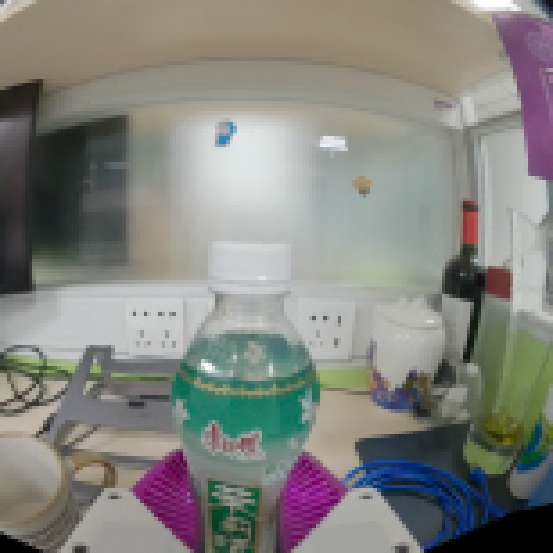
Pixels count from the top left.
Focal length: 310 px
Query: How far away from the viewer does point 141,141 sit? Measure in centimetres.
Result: Its depth is about 38.7 cm.
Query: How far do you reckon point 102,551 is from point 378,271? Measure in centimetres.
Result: Close to 45.7 cm.
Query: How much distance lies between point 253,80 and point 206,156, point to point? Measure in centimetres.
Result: approx 12.9 cm
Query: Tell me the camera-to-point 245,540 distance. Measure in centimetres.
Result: Approximately 9.6 cm.
